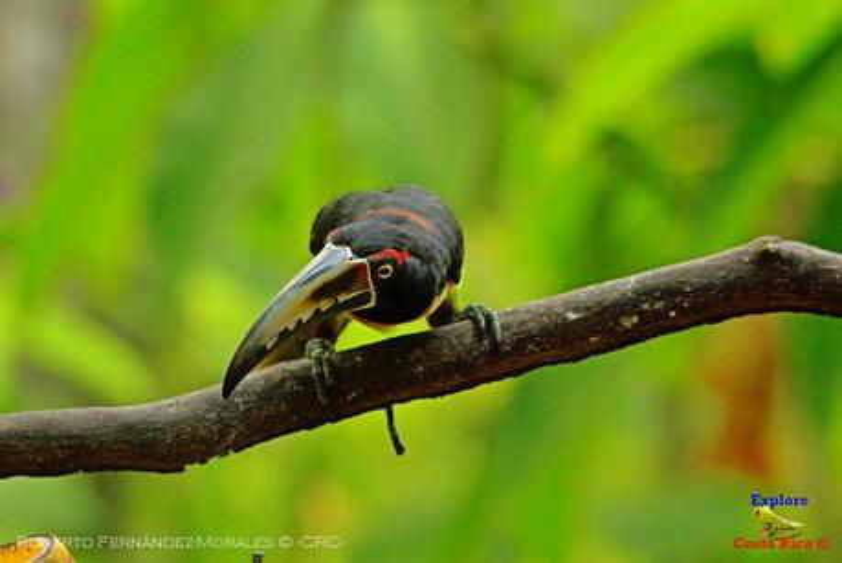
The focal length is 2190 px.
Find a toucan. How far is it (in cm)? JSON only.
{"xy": [365, 281], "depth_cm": 97.9}
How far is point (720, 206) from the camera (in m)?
1.081
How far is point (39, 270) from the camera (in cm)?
112.1
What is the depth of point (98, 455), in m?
0.896
